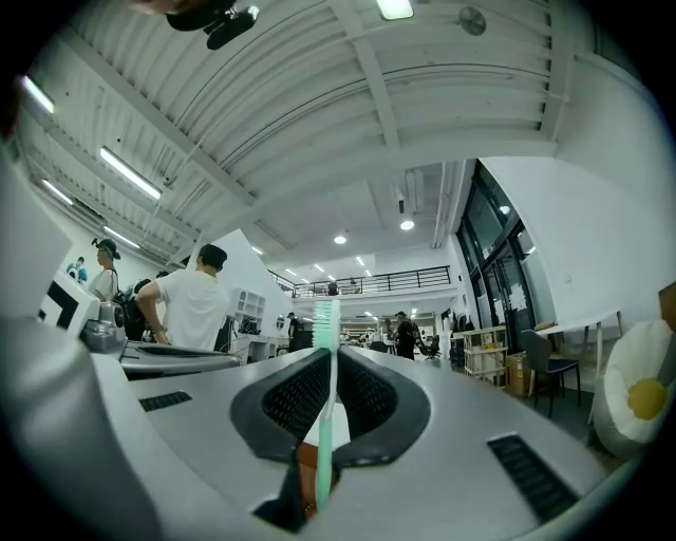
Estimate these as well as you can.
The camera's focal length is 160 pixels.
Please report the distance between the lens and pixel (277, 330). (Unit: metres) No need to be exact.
4.7m
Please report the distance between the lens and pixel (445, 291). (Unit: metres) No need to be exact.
5.3m
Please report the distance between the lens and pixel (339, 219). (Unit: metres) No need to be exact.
6.4m
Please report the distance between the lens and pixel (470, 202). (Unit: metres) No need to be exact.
3.6m
